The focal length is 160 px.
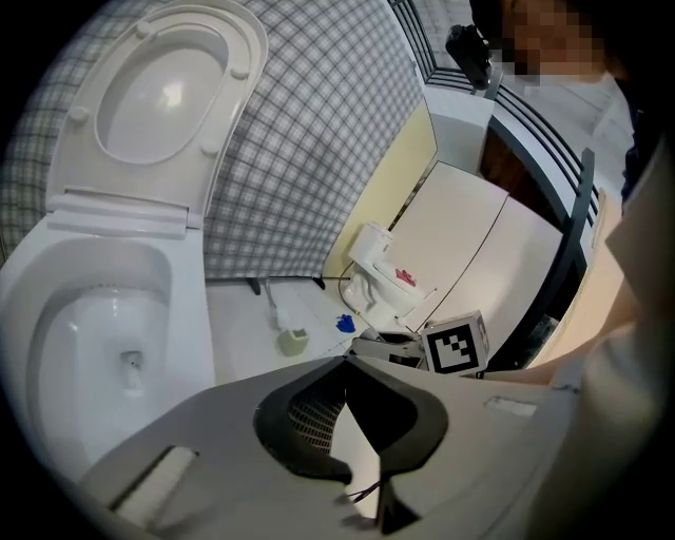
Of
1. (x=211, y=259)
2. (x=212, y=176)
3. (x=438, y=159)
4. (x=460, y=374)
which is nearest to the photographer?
(x=460, y=374)

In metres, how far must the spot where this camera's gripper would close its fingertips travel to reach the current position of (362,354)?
0.155

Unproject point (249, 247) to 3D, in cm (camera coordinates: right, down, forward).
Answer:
(-45.0, -12.3, 72.8)

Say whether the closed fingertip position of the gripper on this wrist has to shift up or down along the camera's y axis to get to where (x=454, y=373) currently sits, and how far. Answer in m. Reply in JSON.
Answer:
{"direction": "down", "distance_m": 0.062}

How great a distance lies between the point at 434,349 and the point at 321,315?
34.81 inches

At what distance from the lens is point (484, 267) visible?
1.177 m

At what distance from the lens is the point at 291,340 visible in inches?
23.53

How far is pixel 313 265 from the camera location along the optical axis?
117.7 centimetres

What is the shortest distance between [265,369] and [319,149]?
98.1 centimetres

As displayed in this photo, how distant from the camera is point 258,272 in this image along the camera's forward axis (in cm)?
85.9

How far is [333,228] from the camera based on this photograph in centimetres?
108.0

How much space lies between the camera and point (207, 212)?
284 mm

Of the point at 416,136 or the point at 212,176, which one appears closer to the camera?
the point at 212,176

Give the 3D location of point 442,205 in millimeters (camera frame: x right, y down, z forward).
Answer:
(1063, -695, 1417)

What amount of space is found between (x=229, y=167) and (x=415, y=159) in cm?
143.1

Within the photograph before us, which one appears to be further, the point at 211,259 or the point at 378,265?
the point at 378,265

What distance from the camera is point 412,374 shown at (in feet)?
0.250

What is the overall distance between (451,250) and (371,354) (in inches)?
61.69

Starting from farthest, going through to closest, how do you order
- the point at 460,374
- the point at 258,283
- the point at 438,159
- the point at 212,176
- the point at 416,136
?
the point at 438,159 → the point at 416,136 → the point at 258,283 → the point at 212,176 → the point at 460,374

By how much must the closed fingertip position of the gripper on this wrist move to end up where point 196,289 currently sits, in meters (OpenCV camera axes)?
(-0.207, -0.029, 0.068)

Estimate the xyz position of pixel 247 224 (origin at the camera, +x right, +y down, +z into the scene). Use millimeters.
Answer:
(-421, -219, 651)

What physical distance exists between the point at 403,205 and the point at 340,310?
123.1cm

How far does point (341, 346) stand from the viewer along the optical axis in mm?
851

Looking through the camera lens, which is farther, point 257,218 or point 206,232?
point 257,218

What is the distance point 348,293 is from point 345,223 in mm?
579

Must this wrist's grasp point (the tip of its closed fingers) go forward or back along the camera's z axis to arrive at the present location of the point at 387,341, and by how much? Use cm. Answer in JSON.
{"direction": "forward", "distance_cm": 16.5}

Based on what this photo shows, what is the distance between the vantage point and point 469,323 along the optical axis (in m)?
0.143
